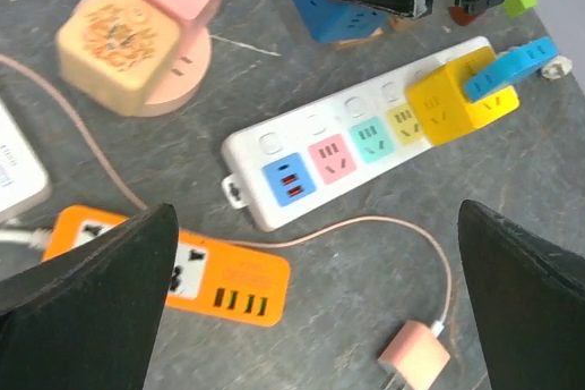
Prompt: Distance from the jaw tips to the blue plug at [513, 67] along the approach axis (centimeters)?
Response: 18.6cm

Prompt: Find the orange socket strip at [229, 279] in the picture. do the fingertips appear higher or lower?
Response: Higher

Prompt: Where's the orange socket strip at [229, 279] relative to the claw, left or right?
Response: Left

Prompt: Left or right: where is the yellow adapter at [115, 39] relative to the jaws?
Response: Left

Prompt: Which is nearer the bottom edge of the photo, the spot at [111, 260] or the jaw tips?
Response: The spot at [111, 260]

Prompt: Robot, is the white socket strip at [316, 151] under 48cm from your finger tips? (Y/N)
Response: Y

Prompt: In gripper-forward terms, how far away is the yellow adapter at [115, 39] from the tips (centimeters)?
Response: 15.9cm

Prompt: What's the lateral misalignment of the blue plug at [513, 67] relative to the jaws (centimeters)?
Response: 13.9cm to the right

